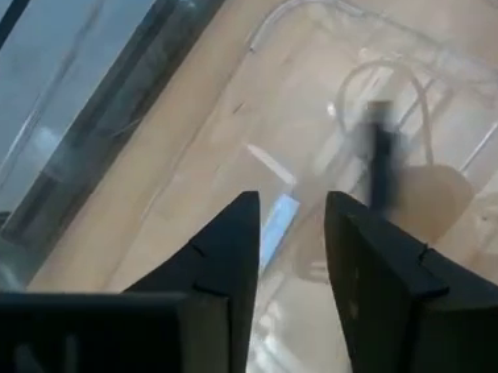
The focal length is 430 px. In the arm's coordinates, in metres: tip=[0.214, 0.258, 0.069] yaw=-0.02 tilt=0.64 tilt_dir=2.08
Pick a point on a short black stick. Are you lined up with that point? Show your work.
Short black stick: at (380, 152)
Where the gripper would land, going straight down: (345, 218)
Gap right in the image ~ 0.015 m
Gap up in the image ~ 0.027 m
Image right, in the arm's axes = (cos(yaw), sin(yaw)) = (cos(-0.02), sin(-0.02)) = (1.000, -0.020)
Image up, in the arm's axes = (-sin(yaw), cos(yaw)) = (0.020, 1.000)
Move = gap right * image right + gap up * image up = 0.015 * (1.000, -0.020) + 0.027 * (0.020, 1.000) = (0.016, 0.027) m
Goal = tip + move = (0.214, 0.258) + (0.016, 0.027) = (0.230, 0.285) m
Distance to move = sqrt(0.016**2 + 0.027**2) = 0.031 m
Lined up (within 0.02 m)? 0.031 >= 0.02, so no
